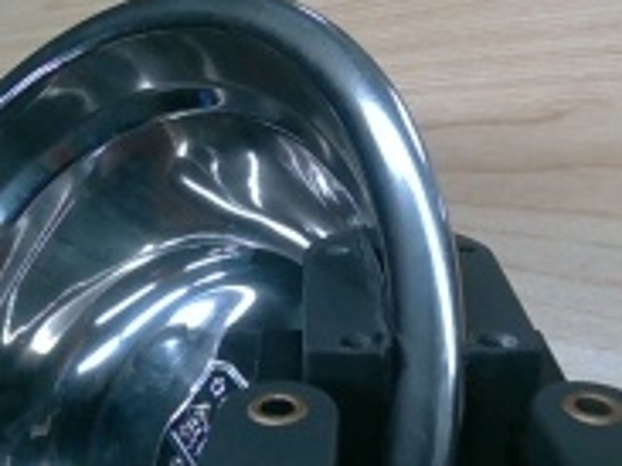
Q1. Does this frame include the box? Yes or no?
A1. No

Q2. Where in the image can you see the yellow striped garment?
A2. No yellow striped garment in this image

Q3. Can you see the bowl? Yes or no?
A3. Yes

